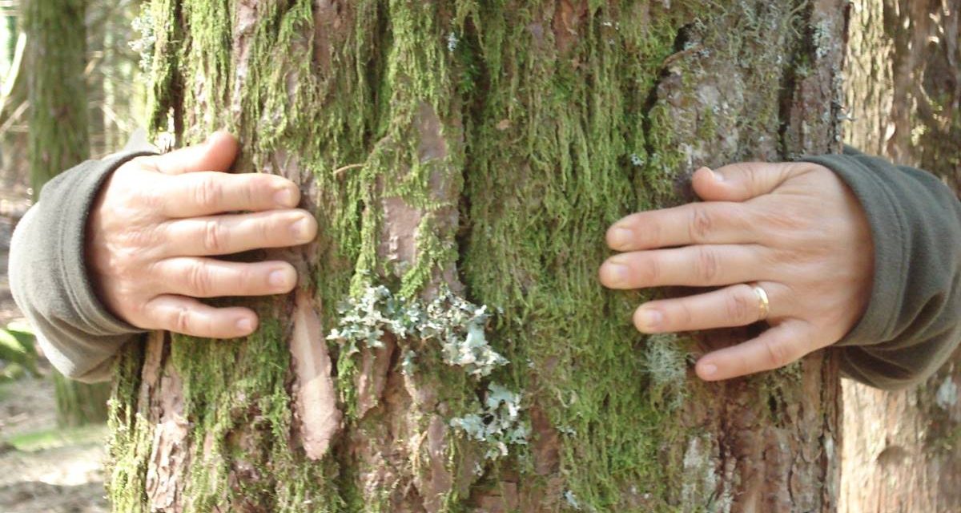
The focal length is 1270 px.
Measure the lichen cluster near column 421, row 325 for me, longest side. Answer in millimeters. 110 mm
